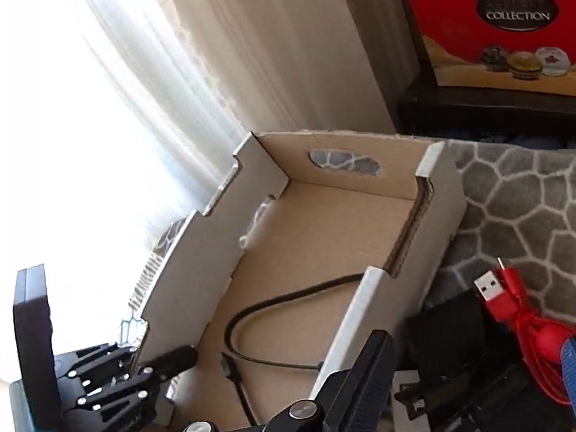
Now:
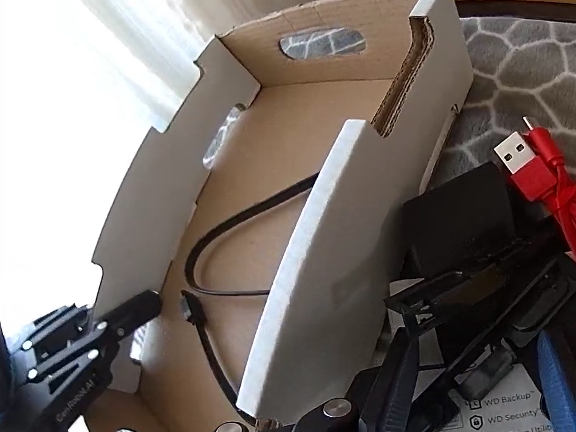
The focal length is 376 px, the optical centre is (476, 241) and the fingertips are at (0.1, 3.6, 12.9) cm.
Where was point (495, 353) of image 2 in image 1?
[464, 424]
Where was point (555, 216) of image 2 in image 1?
[515, 332]
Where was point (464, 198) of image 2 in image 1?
[450, 319]
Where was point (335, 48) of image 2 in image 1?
[355, 167]
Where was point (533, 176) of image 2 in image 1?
[501, 305]
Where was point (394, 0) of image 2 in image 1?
[404, 147]
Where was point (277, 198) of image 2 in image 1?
[306, 292]
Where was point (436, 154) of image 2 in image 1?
[433, 274]
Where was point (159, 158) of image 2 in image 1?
[201, 238]
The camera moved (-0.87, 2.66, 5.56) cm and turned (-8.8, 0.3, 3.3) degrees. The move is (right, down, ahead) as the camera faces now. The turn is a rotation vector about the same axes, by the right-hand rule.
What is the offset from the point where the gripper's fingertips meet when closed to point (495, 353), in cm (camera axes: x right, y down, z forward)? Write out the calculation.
Same point in image 1: (464, 424)
Lens distortion: significant, but it mostly cancels in the depth
Corrected for the turn = (464, 424) rotated by (8.8, -0.3, -3.3) degrees = (471, 357)
Disparity in x = 471 - 495 = -24 px
Pixels from centre = 471 - 476 = -5 px
Depth = (focal length · move right - pixels from centre · move ahead) / disparity = (376 · (-0.87) - (-5) · 5.56) / (-24) = (-327.12 - (-27.8)) / (-24) = -299.32 / (-24) = 12.5 cm
Right of the camera ≈ 0.7 cm
Down from the camera ≈ 3.9 cm
Offset = (right, down, depth) - fingertips = (0.7, 3.9, 12.5) - (0.1, 3.6, 12.9) = (0.6, 0.3, -0.4) cm
Between the fingers? yes
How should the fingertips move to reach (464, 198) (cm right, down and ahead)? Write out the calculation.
Same point in image 1: (450, 319)
Lens distortion: small
Corrected for the turn = (450, 319) rotated by (8.8, -0.3, -3.3) degrees = (451, 262)
Disparity in y = 262 - 198 = 64 px
Pixels from centre = 262 - 241 = 21 px
Depth = (focal length · move down - pixels from centre · move ahead) / disparity = (376 · 2.66 - 21 · 5.56) / 64 = (1000.16 - 116.76) / 64 = 883.4 / 64 = 13.8 cm
Right of the camera = (x - centre x) · depth / focal length = (464 - 476) · 13.8 / 376 = -0.4 cm
Down from the camera = (y - centre y) · depth / focal length = (198 - 241) · 13.8 / 376 = -1.6 cm
Offset = (right, down, depth) - fingertips = (-0.4, -1.6, 13.8) - (0.1, 3.6, 12.9) = (-0.5, -5.2, 0.9) cm
Between the fingers? no
